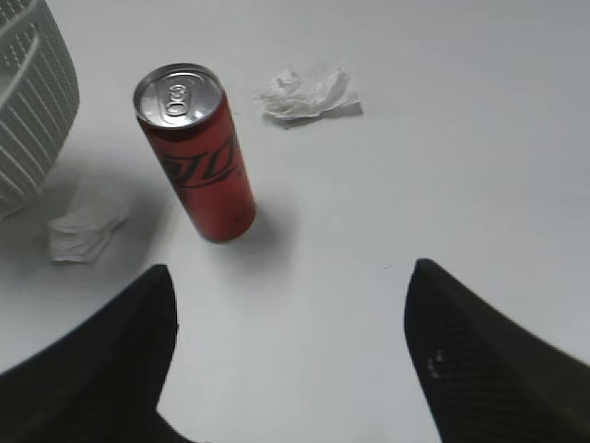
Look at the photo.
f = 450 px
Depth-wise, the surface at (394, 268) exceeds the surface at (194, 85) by 8 cm.
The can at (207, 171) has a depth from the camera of 30 cm.
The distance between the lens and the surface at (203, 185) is 31 cm.
